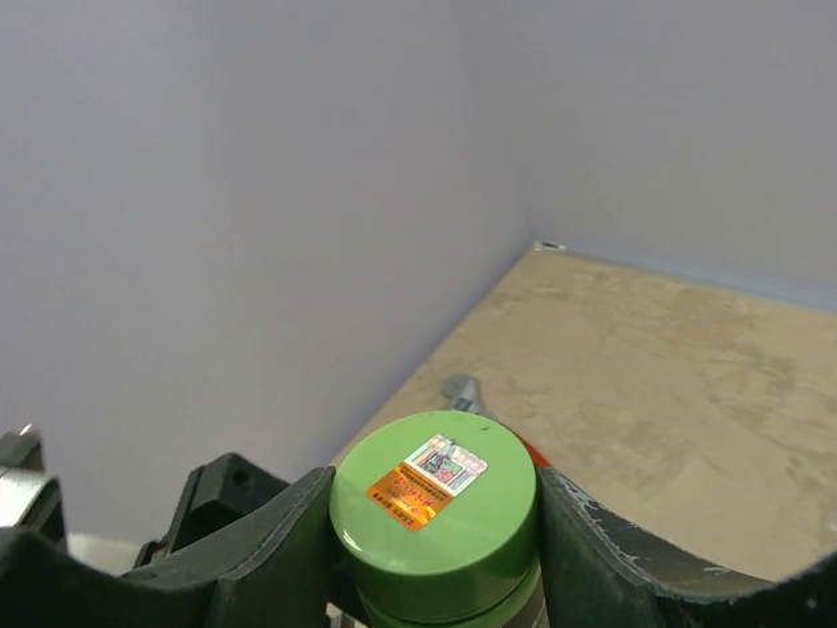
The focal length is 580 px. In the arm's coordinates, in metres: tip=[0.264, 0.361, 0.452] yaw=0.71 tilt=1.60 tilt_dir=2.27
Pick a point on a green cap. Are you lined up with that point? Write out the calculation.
Green cap: pixel (434, 478)
Where the gripper would land, going straight down: (437, 468)
Error right in the image: about 0.003 m
Error up in the image: about -0.009 m
Image right, in the arm's axes = (cos(yaw), sin(yaw)) = (cos(0.71), sin(0.71)) = (0.758, 0.652)
Image up, in the arm's axes = (-sin(yaw), cos(yaw)) = (-0.652, 0.758)
Move = error right * image right + error up * image up = 0.003 * (0.758, 0.652) + (-0.009) * (-0.652, 0.758) = (0.008, -0.005) m
New position = tip + move = (0.264, 0.361) + (0.008, -0.005) = (0.272, 0.356) m
Distance to move = sqrt(0.008^2 + (-0.005)^2) = 0.009 m
Lined up (within 0.02 m)? 0.009 < 0.02, so yes
